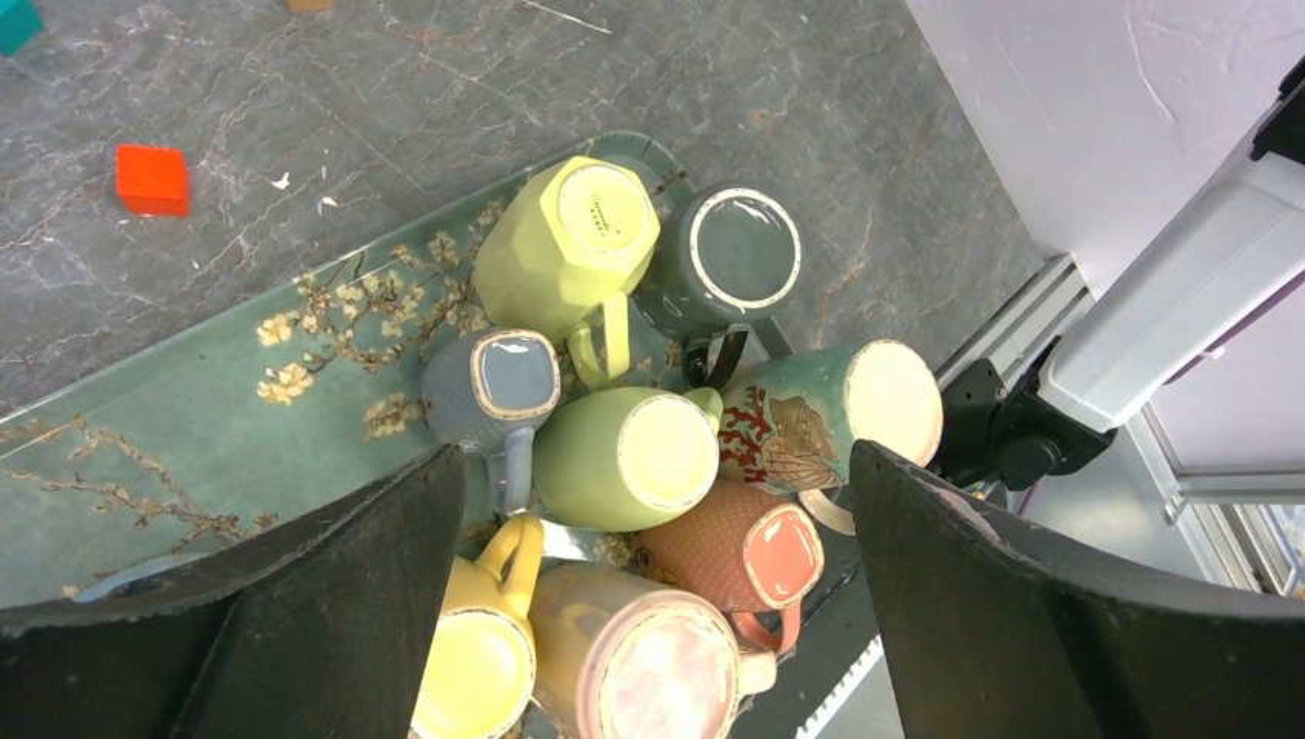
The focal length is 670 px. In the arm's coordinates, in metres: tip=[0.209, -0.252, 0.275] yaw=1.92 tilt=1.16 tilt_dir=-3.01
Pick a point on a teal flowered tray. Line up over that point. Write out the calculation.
Teal flowered tray: at (231, 416)
Where the gripper would land: (450, 499)
Gap right in the picture ≈ -0.111 m
Gap up in the picture ≈ 0.039 m
Picture right, in the arm's axes = (cos(yaw), sin(yaw)) = (cos(1.92), sin(1.92)) = (-0.342, 0.940)
Picture up, in the arm's axes = (-sin(yaw), cos(yaw)) = (-0.940, -0.342)
Move = gap right × picture right + gap up × picture up = -0.111 × (-0.342, 0.940) + 0.039 × (-0.940, -0.342) = (0.001, -0.118) m
New position = tip + move = (0.209, -0.252) + (0.001, -0.118) = (0.210, -0.370) m
Length of the move = √(0.001² + (-0.118)²) = 0.118 m
Already lined up (within 0.02 m)? 0.118 ≥ 0.02, so no
